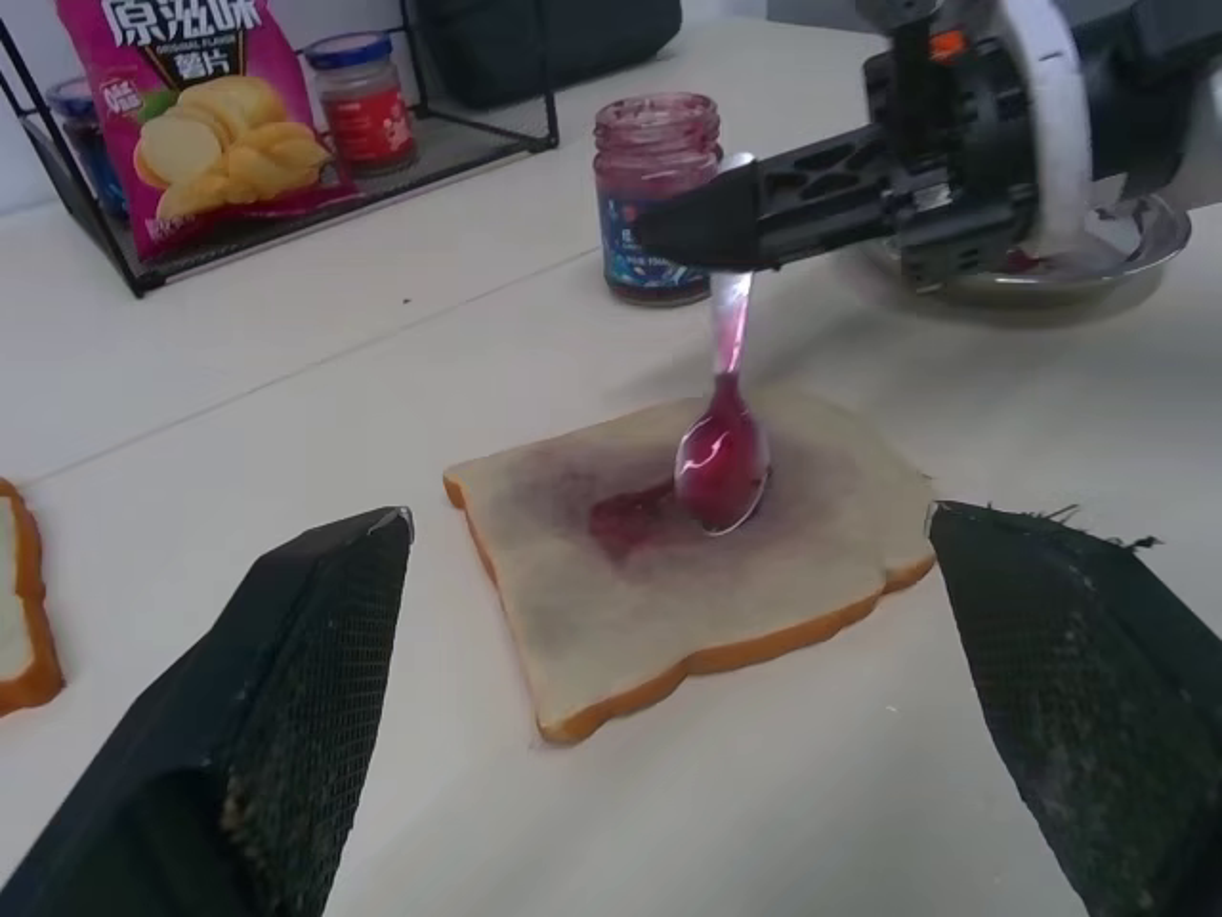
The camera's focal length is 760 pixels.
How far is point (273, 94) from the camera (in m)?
0.417
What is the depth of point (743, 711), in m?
0.184
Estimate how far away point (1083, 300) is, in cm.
31.1
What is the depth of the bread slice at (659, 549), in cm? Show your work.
Real size ≈ 12.6 cm
Edge pixels: (505, 608), (900, 458)
Size in the image = √((900 − 505)² + (608 − 458)²) = 423 px
Depth = focal length × real size / size in the image = 760 × 12.6 / 423 = 22.6 cm
